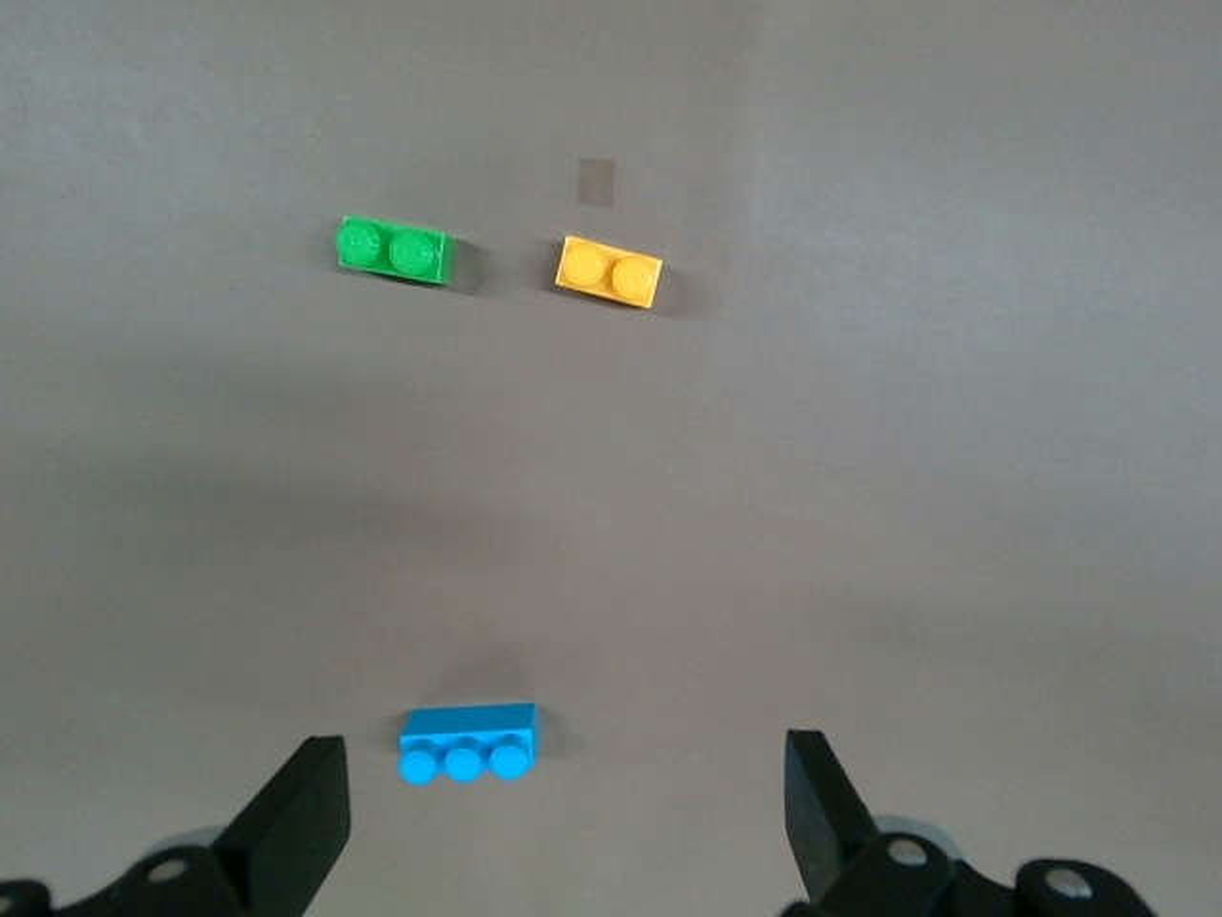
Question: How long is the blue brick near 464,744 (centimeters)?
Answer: ~9.6 cm

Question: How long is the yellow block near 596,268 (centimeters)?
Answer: ~5.9 cm

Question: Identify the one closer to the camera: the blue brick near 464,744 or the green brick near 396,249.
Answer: the green brick

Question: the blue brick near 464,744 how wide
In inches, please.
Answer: ~2.0 in

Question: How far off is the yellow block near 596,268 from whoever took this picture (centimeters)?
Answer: ~44.8 cm

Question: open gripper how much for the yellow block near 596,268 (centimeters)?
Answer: ~3.1 cm

